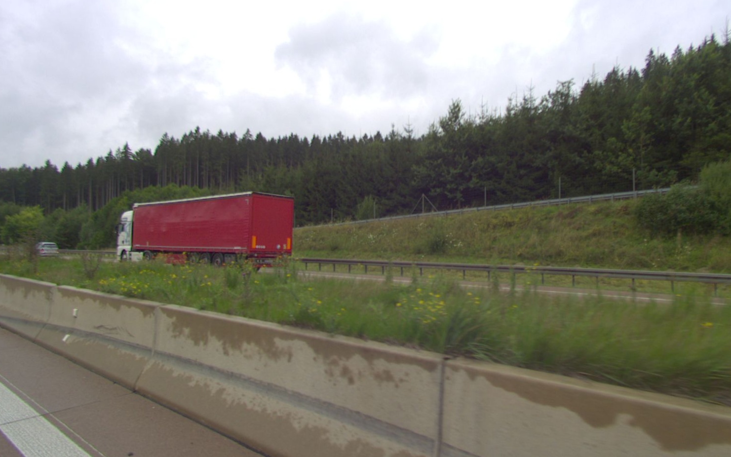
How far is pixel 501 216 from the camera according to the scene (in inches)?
1281

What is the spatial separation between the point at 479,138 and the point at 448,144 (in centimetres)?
293

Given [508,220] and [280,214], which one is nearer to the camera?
[280,214]

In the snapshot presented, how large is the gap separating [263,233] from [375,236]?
14.9 metres

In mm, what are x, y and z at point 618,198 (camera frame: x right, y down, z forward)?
(15621, -1826, 29605)

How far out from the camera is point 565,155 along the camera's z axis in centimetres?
3738

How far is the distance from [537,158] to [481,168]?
487 centimetres

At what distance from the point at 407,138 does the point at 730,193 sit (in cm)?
2945

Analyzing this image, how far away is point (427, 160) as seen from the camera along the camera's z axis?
42805 millimetres

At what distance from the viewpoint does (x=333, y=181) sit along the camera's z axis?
179 ft

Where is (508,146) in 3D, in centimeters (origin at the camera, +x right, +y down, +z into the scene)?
(1197, -667, 4051)

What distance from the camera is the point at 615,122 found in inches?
1457

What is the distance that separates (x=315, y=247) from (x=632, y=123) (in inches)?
1016

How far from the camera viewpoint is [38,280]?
8.51 metres

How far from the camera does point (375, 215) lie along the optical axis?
46.8m

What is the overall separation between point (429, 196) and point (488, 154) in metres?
6.31

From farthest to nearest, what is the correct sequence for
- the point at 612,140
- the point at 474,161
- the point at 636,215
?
1. the point at 474,161
2. the point at 612,140
3. the point at 636,215

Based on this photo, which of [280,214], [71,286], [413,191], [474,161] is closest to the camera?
[71,286]

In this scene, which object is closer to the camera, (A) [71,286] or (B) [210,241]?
(A) [71,286]

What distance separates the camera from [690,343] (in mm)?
2015

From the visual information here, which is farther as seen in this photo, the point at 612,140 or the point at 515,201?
the point at 515,201

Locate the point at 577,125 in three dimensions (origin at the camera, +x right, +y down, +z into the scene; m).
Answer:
(17.02, -8.02, 38.76)

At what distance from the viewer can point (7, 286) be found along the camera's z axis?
9.10m
